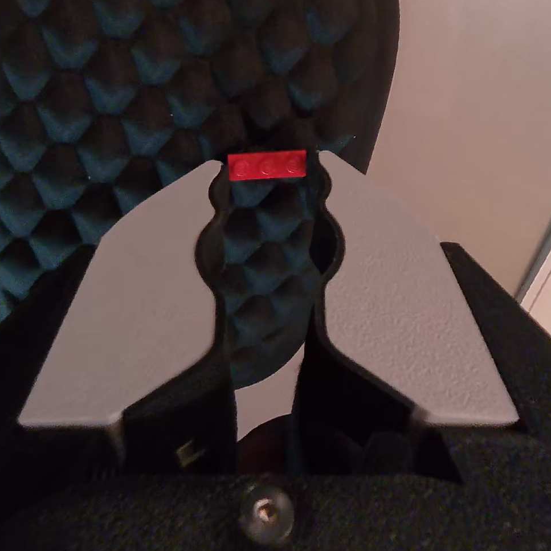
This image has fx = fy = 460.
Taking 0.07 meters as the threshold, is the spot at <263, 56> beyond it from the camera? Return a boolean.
True
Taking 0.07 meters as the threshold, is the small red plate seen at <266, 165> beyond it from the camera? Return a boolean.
True
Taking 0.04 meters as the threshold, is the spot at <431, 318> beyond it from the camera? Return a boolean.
True
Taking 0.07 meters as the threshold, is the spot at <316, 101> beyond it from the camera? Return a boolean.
True
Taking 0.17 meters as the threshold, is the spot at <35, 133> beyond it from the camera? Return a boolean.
False
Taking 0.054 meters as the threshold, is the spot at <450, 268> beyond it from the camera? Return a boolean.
True
